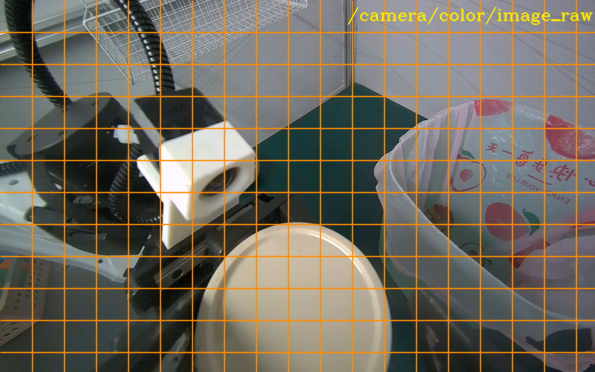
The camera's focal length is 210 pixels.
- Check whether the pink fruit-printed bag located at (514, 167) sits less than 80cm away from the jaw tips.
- yep
